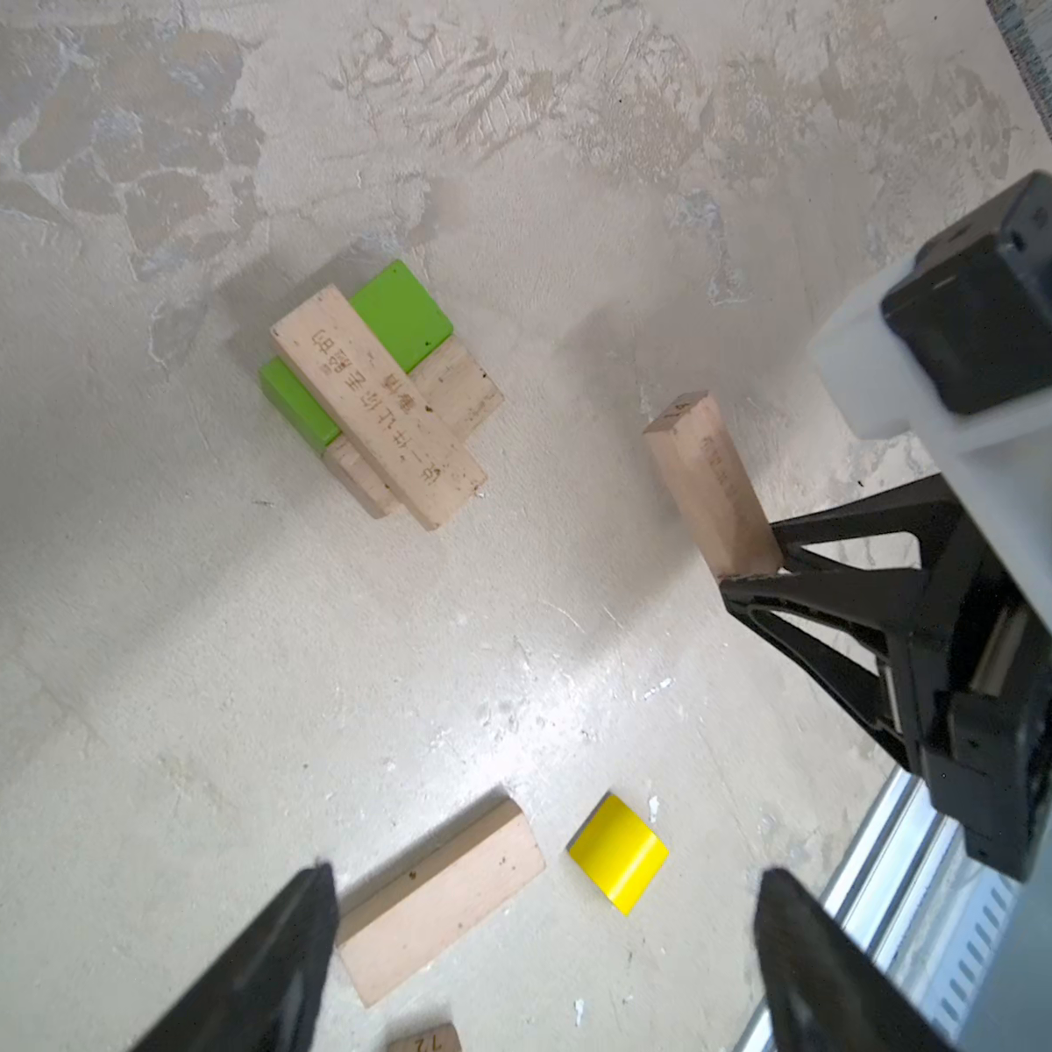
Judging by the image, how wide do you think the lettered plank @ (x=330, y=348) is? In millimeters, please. 26 mm
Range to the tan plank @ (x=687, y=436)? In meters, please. Roughly 0.206 m.
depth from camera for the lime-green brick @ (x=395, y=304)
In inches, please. 8.0 in or so.
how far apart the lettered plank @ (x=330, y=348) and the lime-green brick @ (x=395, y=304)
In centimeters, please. About 3.3 cm, straight-line.
